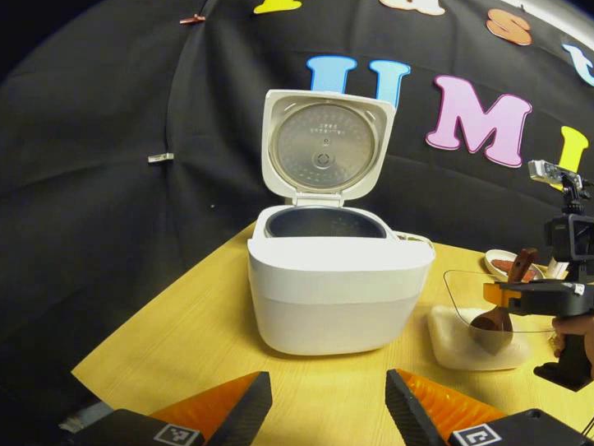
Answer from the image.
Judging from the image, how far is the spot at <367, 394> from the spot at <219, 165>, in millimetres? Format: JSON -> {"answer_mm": 888}
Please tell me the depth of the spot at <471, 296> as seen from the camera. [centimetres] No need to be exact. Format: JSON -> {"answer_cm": 47}
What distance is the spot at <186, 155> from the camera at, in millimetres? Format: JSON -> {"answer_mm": 886}
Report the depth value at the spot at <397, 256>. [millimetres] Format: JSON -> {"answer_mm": 273}
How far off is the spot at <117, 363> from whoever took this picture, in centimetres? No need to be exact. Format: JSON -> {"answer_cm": 28}
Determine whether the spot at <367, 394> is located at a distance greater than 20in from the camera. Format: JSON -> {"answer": false}
